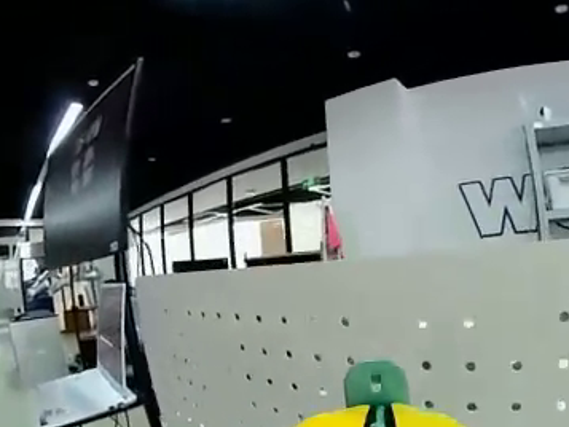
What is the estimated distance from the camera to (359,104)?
2.881 metres

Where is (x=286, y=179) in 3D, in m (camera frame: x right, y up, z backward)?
(0.013, 0.419, -4.148)

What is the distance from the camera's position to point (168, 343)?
347mm

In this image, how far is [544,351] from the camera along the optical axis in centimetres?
11.9

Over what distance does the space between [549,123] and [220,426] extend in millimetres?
2190

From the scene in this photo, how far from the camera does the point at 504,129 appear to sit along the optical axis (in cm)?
214.1

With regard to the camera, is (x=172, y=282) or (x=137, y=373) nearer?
(x=172, y=282)

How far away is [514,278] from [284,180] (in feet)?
13.272

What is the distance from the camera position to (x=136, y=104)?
1.875ft

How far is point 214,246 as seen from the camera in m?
4.859

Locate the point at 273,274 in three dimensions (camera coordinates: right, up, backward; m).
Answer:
(-0.009, -0.043, -0.238)

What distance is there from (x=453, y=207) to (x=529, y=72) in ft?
4.366

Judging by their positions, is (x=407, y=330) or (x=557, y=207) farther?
(x=557, y=207)

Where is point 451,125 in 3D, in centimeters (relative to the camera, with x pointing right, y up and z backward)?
(131.3, 75.5, -243.2)

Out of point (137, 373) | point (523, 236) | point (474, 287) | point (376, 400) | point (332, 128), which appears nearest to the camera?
point (376, 400)

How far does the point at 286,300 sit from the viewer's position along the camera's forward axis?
230 mm

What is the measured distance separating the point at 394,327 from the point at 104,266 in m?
4.842

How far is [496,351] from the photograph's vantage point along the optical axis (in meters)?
0.136

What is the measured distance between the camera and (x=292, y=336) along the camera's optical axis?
0.740 feet

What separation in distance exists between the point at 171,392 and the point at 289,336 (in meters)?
0.230

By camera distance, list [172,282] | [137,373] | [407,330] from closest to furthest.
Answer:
1. [407,330]
2. [172,282]
3. [137,373]

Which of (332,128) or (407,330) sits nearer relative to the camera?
(407,330)

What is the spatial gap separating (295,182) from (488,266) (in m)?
3.936
